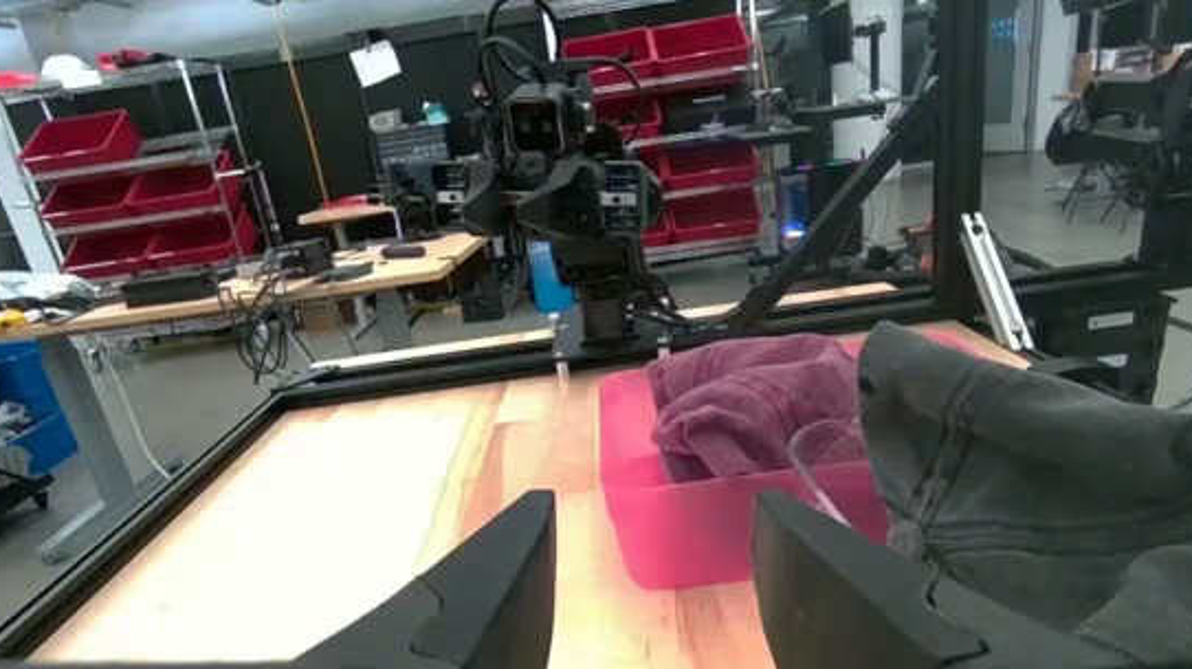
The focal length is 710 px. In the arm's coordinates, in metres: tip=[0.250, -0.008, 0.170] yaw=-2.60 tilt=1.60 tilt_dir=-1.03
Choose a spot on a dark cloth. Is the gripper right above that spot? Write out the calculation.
Dark cloth: pixel (1094, 505)
Where the gripper would land: below the picture
Offset right in the picture ≈ 0.159 m
Offset up in the picture ≈ 0.131 m
Picture right, in the arm's axes = (cos(yaw), sin(yaw)) = (cos(-2.60), sin(-2.60)) = (-0.857, -0.516)
Picture up, in the arm's axes = (-sin(yaw), cos(yaw)) = (0.516, -0.857)
Move = offset right × picture right + offset up × picture up = 0.159 × (-0.857, -0.516) + 0.131 × (0.516, -0.857) = (-0.069, -0.194) m
Target = tip + move = (0.250, -0.008) + (-0.069, -0.194) = (0.181, -0.202) m
Length of the move = √((-0.069)² + (-0.194)²) = 0.206 m
Lined up (within 0.02 m)? 0.206 ≥ 0.02, so no
